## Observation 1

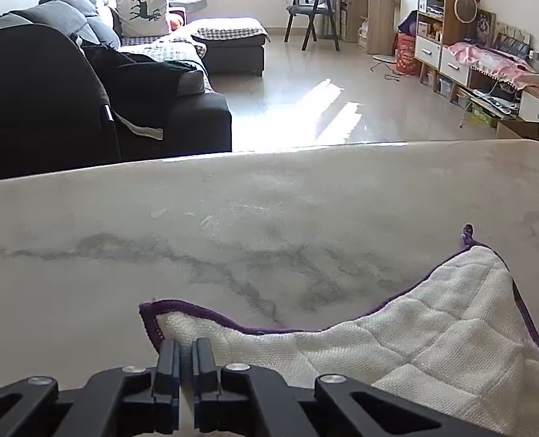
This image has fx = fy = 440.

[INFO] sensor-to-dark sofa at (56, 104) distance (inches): 33.8
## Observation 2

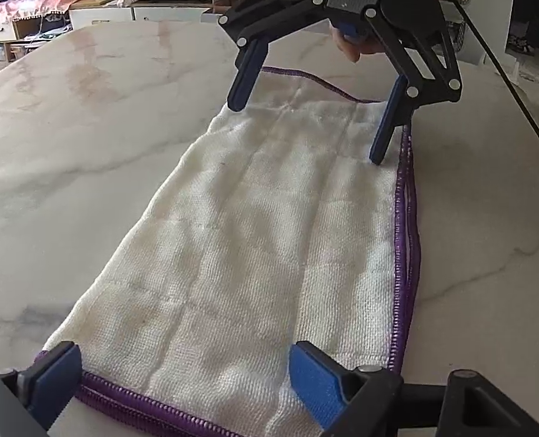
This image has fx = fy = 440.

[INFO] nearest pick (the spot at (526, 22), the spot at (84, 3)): spot at (84, 3)
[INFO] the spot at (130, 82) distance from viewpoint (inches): 13.5
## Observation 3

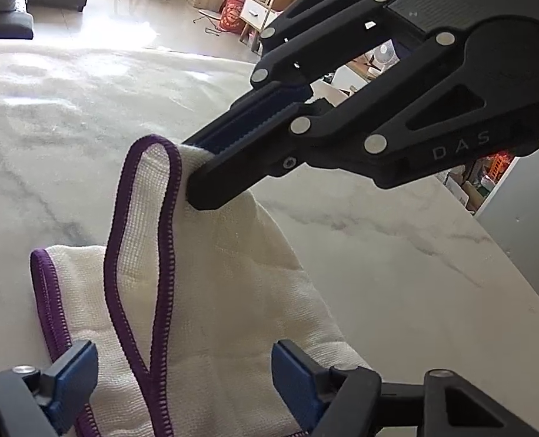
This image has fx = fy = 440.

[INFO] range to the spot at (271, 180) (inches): 13.8
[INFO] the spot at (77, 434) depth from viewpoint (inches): 5.5
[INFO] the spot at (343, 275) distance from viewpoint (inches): 11.5
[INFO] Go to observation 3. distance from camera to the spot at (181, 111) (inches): 15.1
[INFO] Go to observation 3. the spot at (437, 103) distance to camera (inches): 4.9
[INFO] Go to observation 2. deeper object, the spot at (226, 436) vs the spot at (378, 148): spot at (378, 148)
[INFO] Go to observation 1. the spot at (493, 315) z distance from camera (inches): 8.1
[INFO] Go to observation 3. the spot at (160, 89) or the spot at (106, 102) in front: spot at (106, 102)
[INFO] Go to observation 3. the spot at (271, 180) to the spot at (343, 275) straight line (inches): 4.0
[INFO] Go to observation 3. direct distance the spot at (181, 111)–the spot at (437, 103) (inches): 11.7
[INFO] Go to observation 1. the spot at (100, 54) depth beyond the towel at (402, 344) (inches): 34.5
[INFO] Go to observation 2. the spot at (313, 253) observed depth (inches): 7.5
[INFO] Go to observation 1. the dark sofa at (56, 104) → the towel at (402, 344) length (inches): 35.4
